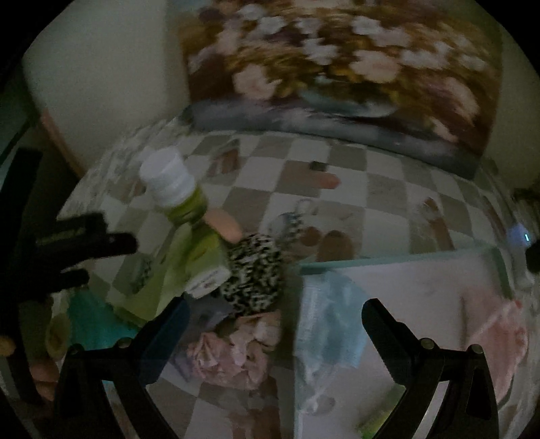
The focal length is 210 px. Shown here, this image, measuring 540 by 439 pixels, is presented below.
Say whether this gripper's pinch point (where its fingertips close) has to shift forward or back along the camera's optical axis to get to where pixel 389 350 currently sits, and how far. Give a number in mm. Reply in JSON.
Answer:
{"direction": "back", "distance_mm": 58}

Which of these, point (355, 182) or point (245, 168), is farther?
point (245, 168)

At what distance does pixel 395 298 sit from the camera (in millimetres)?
182

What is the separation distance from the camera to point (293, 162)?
29.7 centimetres

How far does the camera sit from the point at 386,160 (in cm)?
28.4

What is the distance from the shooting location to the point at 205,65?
10.78 inches

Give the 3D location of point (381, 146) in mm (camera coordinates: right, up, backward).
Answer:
(185, 157, -299)

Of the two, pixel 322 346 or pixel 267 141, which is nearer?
pixel 322 346

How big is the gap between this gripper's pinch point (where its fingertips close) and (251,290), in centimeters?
6.1

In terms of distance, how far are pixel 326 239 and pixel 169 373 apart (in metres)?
0.235

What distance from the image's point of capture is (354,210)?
0.798 feet

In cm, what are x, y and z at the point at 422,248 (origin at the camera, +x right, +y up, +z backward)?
(18.1, -1.3, -20.6)

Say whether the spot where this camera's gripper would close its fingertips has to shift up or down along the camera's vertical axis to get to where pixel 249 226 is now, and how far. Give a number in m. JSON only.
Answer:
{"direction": "up", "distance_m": 0.050}

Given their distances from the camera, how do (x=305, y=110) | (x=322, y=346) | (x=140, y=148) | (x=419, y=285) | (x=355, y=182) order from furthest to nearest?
(x=140, y=148)
(x=305, y=110)
(x=355, y=182)
(x=419, y=285)
(x=322, y=346)

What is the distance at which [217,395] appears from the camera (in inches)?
6.21

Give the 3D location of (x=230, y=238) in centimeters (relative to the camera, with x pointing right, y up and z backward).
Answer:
(-4.4, -0.1, -20.9)

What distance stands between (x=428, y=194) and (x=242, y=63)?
0.370 meters

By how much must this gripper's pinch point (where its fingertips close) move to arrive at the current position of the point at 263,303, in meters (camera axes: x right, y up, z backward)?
(-0.011, -0.023, -0.053)

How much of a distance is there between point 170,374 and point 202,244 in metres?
0.152

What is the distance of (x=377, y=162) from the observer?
0.924 ft

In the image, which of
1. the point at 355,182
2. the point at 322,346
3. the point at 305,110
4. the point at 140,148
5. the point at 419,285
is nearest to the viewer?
the point at 322,346

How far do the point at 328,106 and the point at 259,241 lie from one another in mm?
254

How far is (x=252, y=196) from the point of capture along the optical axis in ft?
0.901

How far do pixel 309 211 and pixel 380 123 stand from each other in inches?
8.08

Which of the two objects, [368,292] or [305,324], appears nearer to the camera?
[305,324]

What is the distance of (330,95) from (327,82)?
0.023 meters

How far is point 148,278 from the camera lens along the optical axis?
9.07 inches
